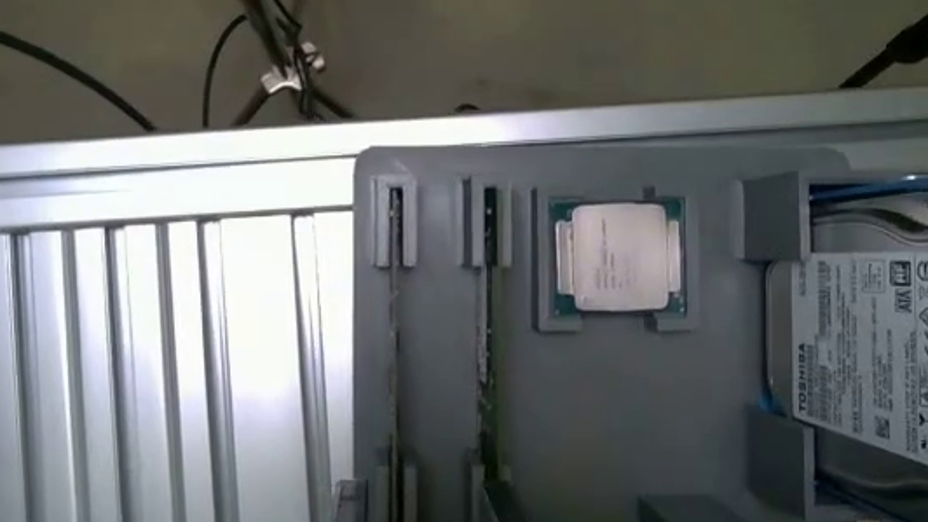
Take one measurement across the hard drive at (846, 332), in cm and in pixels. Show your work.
Real size ≈ 6.2 cm
Opposite edges: (846, 252), (846, 435)
Size in pixels = 435 − 252 = 183 px
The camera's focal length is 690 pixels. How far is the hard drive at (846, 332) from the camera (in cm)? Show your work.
Distance from the camera = focal length × real size / size in pixels = 690 × 6.2 / 183 = 23.4 cm
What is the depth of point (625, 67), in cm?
113.9
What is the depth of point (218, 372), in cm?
28.9
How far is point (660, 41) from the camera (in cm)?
114.2
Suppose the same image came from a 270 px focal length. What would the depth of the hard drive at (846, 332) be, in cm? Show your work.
Distance from the camera = focal length × real size / size in pixels = 270 × 6.2 / 183 = 9.1 cm
